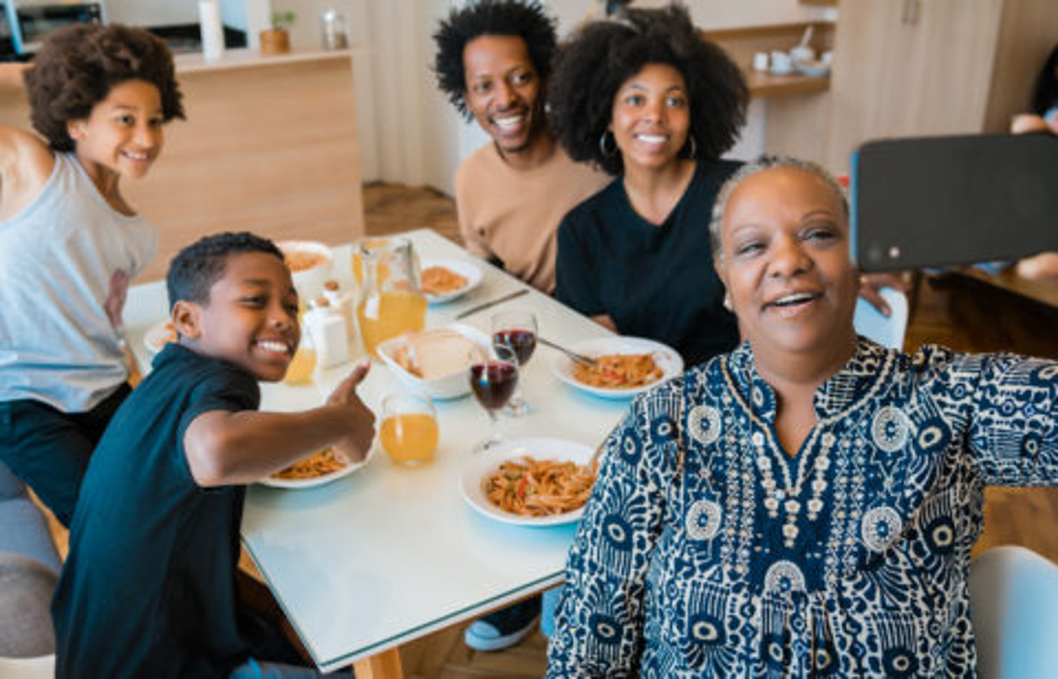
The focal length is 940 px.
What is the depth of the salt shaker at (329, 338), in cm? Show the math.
Edges: (321, 298), (331, 369)
True size: about 14.6 cm
Apparent size = sqrt((331 - 321)^2 + (369 - 298)^2) = 72 px
Distance = focal length * true size / apparent size = 940 * 14.6 / 72 = 190.6 cm
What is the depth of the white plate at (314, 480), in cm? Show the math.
Edges: (260, 484), (377, 445)
True size: about 19.0 cm
Apparent size = sqrt((377 - 260)^2 + (484 - 445)^2) = 123 px
Distance = focal length * true size / apparent size = 940 * 19.0 / 123 = 145.2 cm
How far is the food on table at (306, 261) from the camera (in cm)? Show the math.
Edges: (285, 259), (329, 259)
True size: about 11.0 cm
Apparent size = 329 - 285 = 44 px
Distance = focal length * true size / apparent size = 940 * 11.0 / 44 = 235.0 cm
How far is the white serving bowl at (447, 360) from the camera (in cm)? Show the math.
Edges: (377, 355), (490, 355)
True size: about 20.7 cm
Apparent size = 490 - 377 = 113 px
Distance = focal length * true size / apparent size = 940 * 20.7 / 113 = 172.2 cm
